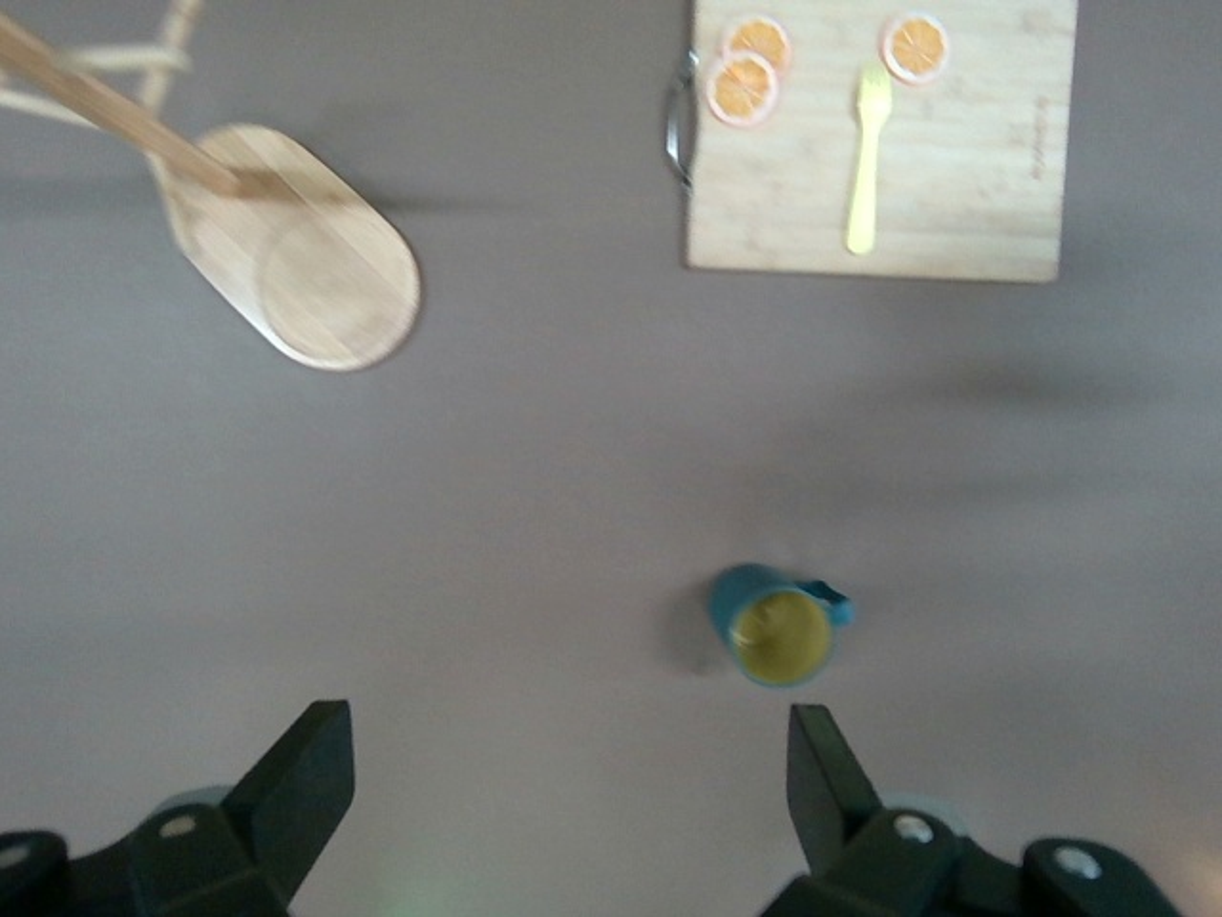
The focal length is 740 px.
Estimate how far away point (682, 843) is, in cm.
68.6
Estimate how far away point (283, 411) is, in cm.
61.7
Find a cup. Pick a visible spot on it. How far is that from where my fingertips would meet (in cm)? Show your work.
Where the fingertips would meet: pixel (570, 746), depth ≈ 16.4 cm
Cup: pixel (774, 621), depth ≈ 63.5 cm
Forward = object depth - fingertip depth = 63.5 - 16.4 = 47.1 cm
Right of the fingertips ≈ 14.5 cm
Down from the fingertips ≈ 7.1 cm
Distance = sqrt(forward^2 + right^2 + down^2) = sqrt(47.1^2 + 14.5^2 + 7.1^2) = 49.8 cm
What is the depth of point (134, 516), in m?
0.616
